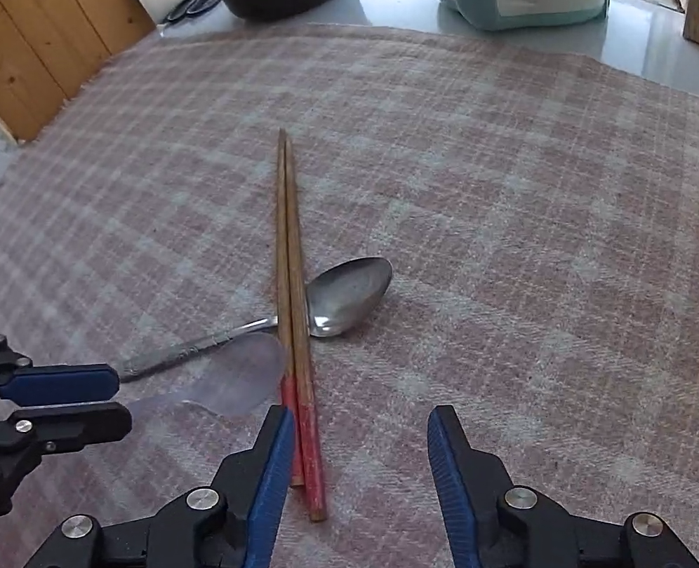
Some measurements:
I want to know how far the chopsticks at (290, 288) is from the camera.
[1] 16.1 inches
[2] 8.2 inches
2
distance from camera to the spot at (654, 520)?
[1] 4.0 inches
[2] 2.3 inches
[3] 1.3 inches
2
i need the depth for the spot at (644, 307)
[1] 4.0 inches
[2] 15.4 inches
[3] 6.3 inches
[4] 9.8 inches
3
Assess if the spot at (537, 516) is at a larger distance from the camera than the spot at (401, 165).
[1] No
[2] Yes
1
Compute the norm of the vector from the spot at (654, 520) to the chopsticks at (290, 288).
[1] 7.0 inches
[2] 3.5 inches
[3] 2.5 inches
[4] 5.0 inches
1
